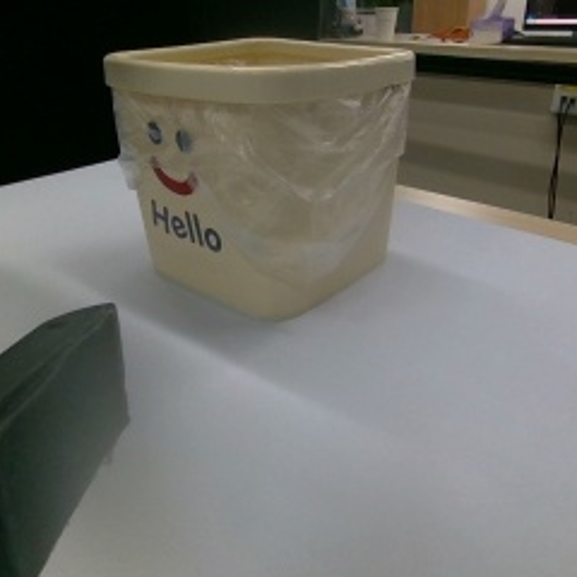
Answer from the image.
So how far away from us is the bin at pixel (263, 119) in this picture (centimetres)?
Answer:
26.1
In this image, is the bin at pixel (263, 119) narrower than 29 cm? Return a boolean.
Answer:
True
